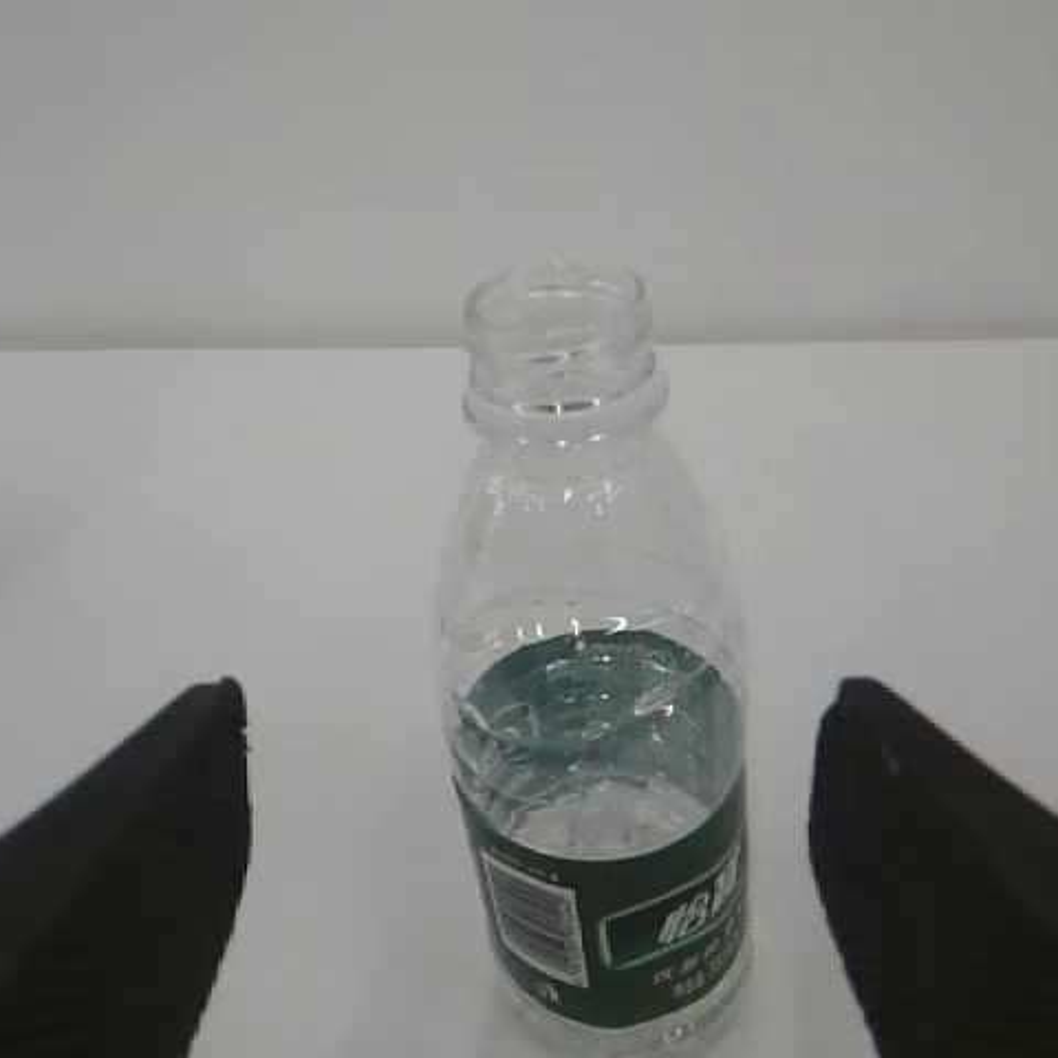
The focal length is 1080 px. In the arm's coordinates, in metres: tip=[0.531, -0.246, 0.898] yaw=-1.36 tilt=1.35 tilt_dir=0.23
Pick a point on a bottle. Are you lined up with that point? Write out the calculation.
Bottle: pixel (594, 794)
Where the gripper would land if it went straight down: below the image
Error right in the image ≈ 0.009 m
Error up in the image ≈ 0.039 m
Image right, in the arm's axes = (cos(yaw), sin(yaw)) = (cos(-1.36), sin(-1.36)) = (0.209, -0.978)
Image up, in the arm's axes = (-sin(yaw), cos(yaw)) = (0.978, 0.209)
Move = error right × image right + error up × image up = 0.009 × (0.209, -0.978) + 0.039 × (0.978, 0.209) = (0.040, -0.001) m
Target = tip + move = (0.531, -0.246) + (0.040, -0.001) = (0.571, -0.247) m
Distance to move = √(0.040² + (-0.001)²) = 0.040 m
Lined up (within 0.02 m)? 0.040 ≥ 0.02, so no
